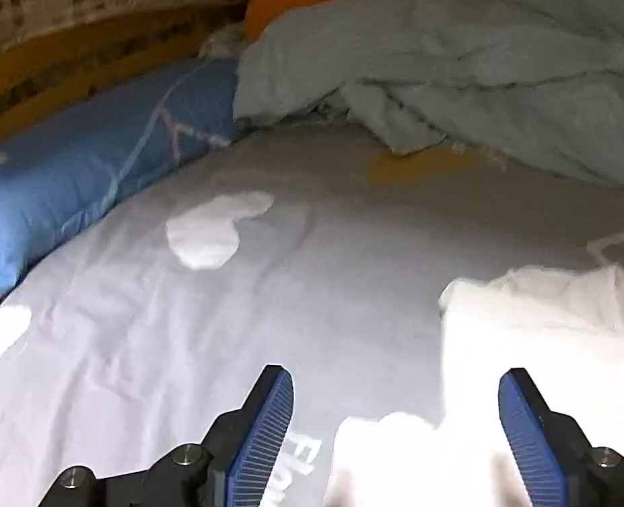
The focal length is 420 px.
Operator: The point at (391, 82) — depth? Tell me briefly.
Robot: Looks like 0.538 m.
Operator: Work out how far the point at (250, 457) is from the camera's viewpoint. Tell me briefly.
Robot: It's 0.082 m away.
Operator: what's the gap in depth from the point at (165, 395) to the point at (224, 61)
Tell me briefly.
Robot: Roughly 0.465 m.
Operator: I'm checking: the point at (98, 413) further than 0.2 m from the camera? Return a boolean.
Robot: True
